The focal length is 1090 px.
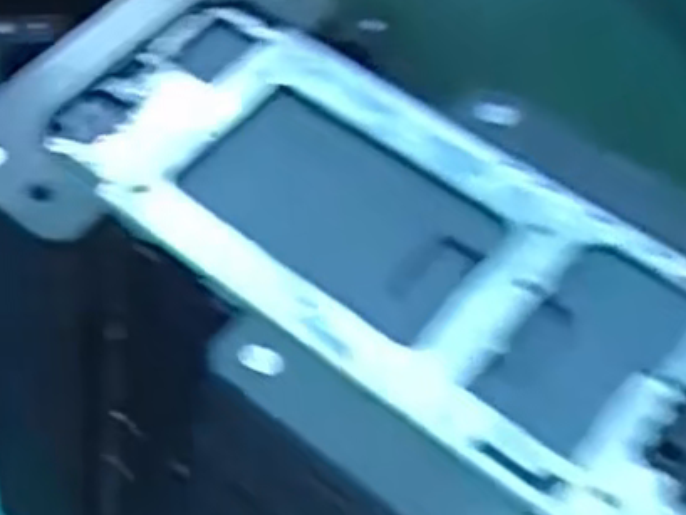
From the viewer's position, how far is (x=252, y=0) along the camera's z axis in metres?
0.295

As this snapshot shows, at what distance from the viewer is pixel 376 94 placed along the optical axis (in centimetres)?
28.3

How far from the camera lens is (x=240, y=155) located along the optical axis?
0.881ft

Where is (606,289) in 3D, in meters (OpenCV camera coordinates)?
(0.055, 0.007, 0.263)

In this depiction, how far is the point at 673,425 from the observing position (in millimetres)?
243

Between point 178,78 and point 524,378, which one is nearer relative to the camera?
point 524,378

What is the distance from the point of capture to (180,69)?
0.916ft

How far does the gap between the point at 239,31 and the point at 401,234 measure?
0.073 metres

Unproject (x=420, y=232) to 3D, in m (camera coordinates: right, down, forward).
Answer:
(0.016, -0.006, 0.266)

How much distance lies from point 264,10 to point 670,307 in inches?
4.81

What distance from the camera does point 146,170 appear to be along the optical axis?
0.256 metres

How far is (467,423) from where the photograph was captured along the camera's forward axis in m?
0.235

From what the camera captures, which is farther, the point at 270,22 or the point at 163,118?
the point at 270,22

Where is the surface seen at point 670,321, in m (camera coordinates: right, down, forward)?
(0.068, 0.014, 0.261)

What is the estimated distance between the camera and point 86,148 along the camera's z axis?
0.843 ft

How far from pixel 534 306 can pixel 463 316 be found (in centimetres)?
1.6

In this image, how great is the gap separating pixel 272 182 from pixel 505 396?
7.2 cm

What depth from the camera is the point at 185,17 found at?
0.287 metres

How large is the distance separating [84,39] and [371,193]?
81 mm
